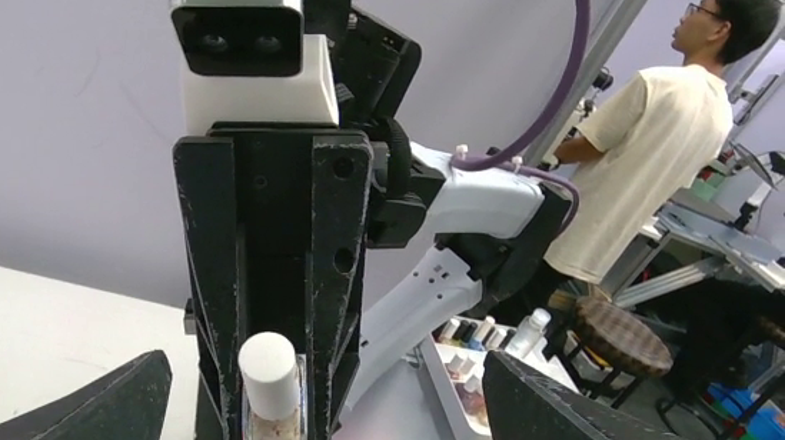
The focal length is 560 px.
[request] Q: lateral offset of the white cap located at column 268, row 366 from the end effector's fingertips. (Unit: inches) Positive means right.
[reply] -0.6
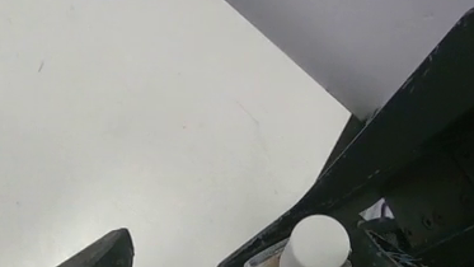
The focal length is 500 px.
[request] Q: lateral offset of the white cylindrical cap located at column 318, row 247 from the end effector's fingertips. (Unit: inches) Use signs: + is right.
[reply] 0.8
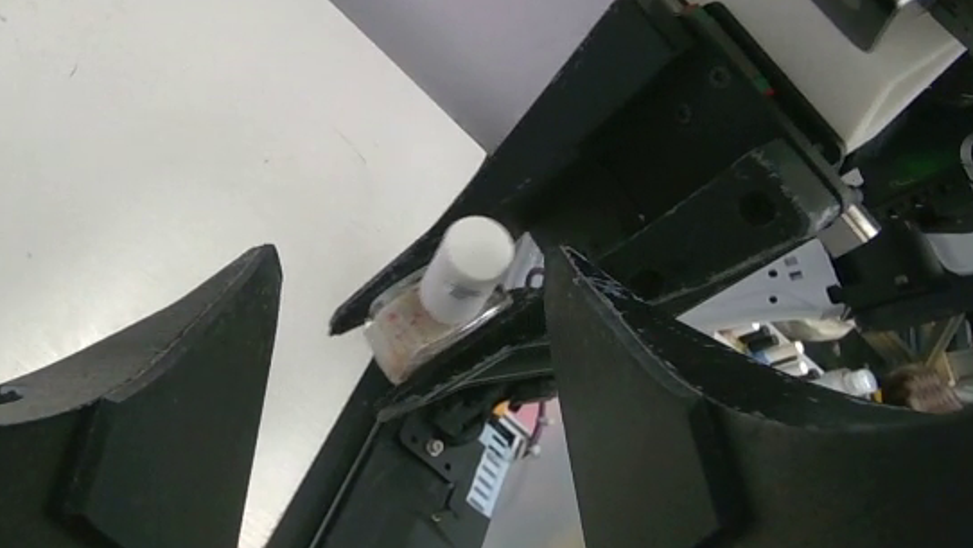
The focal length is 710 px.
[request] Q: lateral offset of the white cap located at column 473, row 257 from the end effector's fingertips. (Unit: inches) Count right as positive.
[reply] 0.5
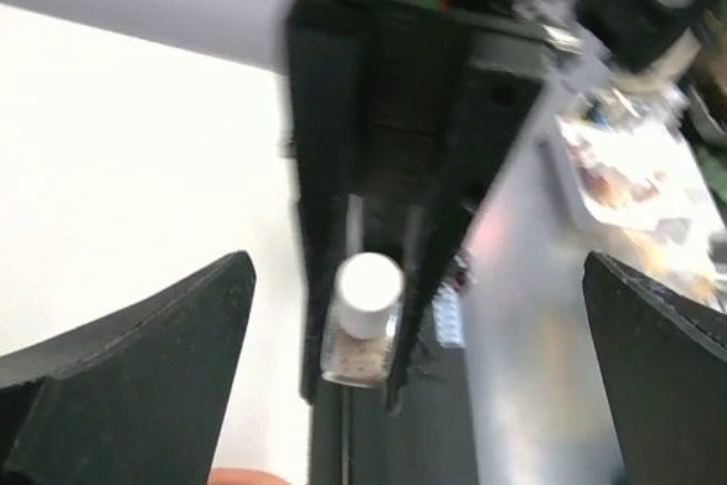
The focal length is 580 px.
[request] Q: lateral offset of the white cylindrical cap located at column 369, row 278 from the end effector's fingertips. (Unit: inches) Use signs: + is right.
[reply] -0.5
